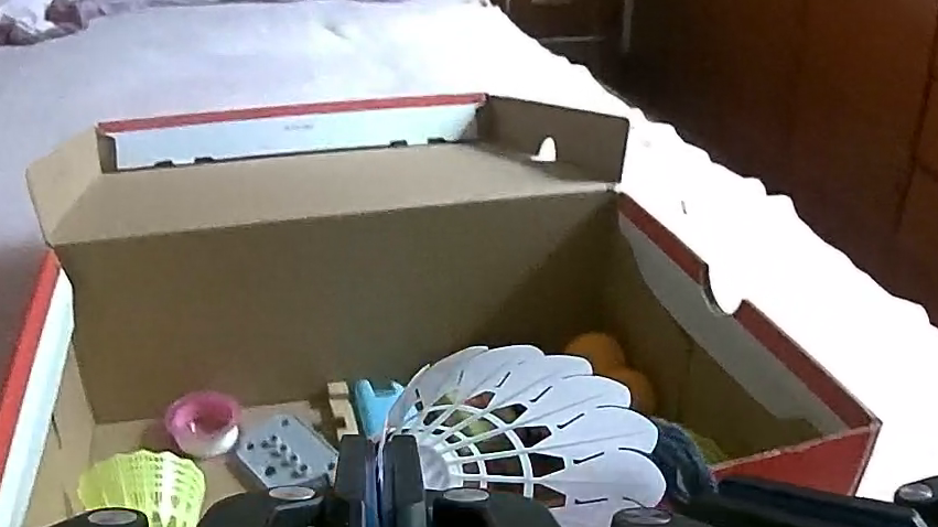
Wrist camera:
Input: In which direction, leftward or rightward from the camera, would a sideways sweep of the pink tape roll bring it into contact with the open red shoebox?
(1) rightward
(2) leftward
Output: (1) rightward
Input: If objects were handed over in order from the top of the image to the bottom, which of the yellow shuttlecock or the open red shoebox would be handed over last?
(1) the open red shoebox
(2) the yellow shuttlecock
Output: (2) the yellow shuttlecock
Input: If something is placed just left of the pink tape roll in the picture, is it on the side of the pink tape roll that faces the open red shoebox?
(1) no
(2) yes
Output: (1) no
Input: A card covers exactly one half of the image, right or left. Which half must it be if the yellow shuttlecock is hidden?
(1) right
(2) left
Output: (2) left
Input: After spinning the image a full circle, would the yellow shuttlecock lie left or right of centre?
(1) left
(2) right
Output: (1) left
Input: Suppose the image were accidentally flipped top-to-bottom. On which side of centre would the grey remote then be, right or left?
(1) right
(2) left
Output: (2) left
